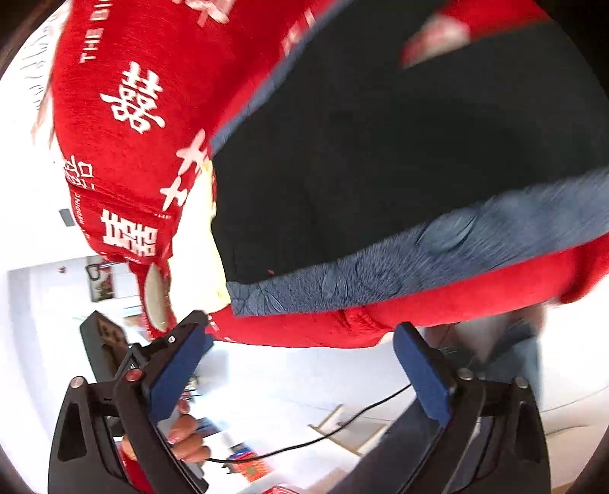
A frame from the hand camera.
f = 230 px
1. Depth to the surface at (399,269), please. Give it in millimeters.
170 millimeters
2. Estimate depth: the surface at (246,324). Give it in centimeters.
40.9 centimeters
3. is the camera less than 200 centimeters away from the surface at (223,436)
no
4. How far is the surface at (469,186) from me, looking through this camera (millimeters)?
114 millimeters
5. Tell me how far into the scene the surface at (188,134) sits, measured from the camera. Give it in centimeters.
49.1 centimeters
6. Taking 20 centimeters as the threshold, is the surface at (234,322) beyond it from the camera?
yes
